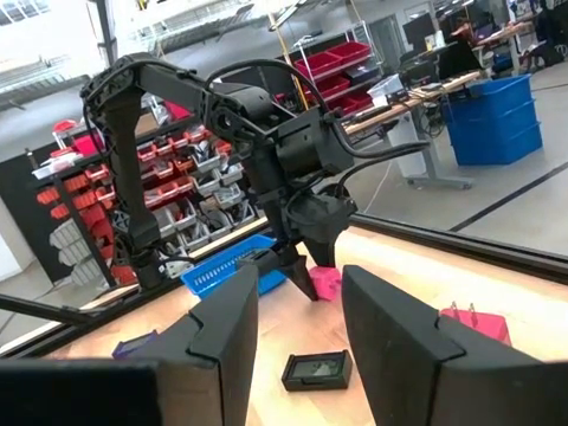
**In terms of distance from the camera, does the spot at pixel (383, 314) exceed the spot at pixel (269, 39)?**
Nope.

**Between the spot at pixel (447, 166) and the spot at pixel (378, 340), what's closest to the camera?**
spot at pixel (378, 340)

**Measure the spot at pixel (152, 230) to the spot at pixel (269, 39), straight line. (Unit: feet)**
17

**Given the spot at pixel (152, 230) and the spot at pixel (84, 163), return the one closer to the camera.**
spot at pixel (152, 230)

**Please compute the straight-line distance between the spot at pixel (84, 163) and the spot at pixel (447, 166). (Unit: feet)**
10

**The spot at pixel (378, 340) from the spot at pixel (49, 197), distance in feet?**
9

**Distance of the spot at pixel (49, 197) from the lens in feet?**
8

